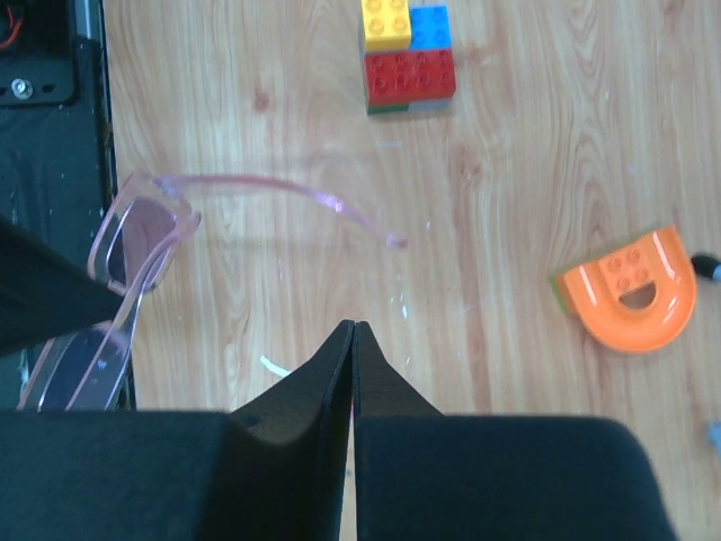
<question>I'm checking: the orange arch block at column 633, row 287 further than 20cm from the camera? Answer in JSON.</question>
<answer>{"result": true}</answer>
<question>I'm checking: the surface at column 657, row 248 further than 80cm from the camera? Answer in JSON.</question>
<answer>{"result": false}</answer>
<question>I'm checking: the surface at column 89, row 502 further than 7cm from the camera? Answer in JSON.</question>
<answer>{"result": false}</answer>
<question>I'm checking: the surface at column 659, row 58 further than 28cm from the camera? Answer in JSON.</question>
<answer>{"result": true}</answer>
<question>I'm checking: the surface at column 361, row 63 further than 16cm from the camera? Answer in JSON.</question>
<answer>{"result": true}</answer>
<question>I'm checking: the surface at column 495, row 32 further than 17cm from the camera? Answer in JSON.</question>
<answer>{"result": true}</answer>
